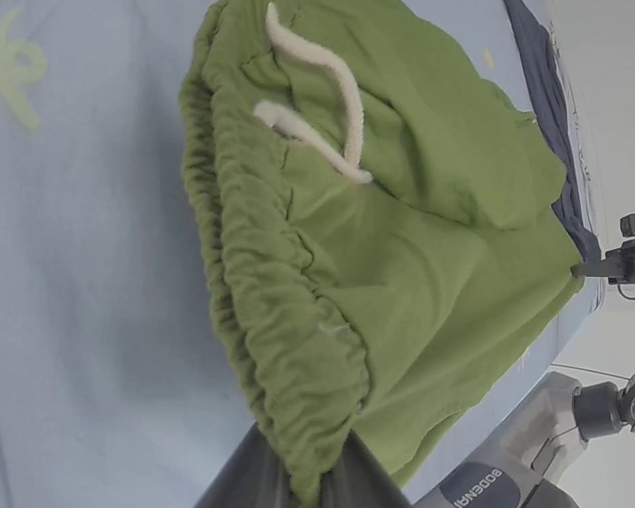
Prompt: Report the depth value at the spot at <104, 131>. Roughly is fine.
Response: 12 centimetres.

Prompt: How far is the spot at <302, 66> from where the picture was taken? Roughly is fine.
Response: 14 centimetres.

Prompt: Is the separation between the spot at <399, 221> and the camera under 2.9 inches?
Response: No.

